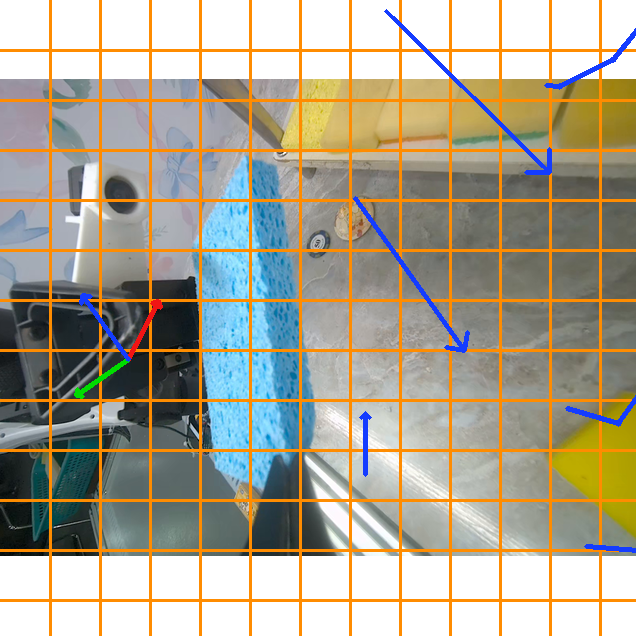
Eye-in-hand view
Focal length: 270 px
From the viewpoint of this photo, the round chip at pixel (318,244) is 0.405 m away.
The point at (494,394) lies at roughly 0.267 m from the camera.
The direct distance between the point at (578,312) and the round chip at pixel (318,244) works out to 0.285 m.
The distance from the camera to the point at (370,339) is 0.339 m.
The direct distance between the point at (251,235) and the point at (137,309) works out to 0.055 m.
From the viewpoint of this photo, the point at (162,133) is 0.551 m away.
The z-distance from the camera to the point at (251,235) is 0.102 m.
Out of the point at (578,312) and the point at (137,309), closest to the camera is the point at (137,309).
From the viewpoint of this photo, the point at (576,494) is 0.231 m away.
